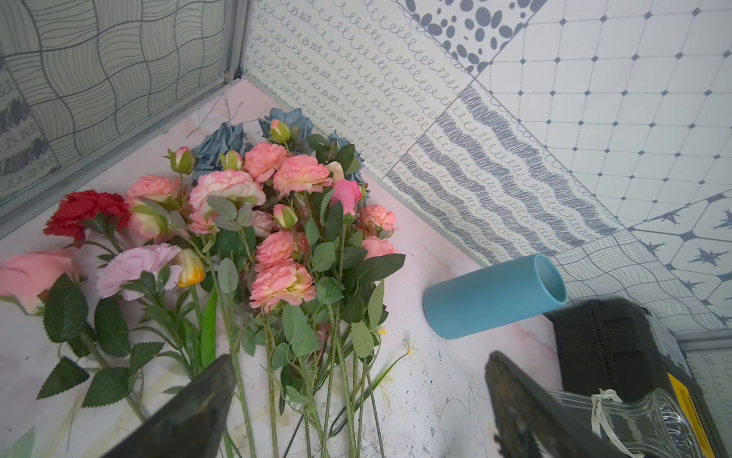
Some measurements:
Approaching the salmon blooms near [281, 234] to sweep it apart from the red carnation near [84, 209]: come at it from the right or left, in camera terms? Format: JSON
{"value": "left"}
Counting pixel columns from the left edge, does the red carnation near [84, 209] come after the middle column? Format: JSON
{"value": "no"}
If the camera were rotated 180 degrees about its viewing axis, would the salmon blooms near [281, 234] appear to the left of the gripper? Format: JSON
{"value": "no"}
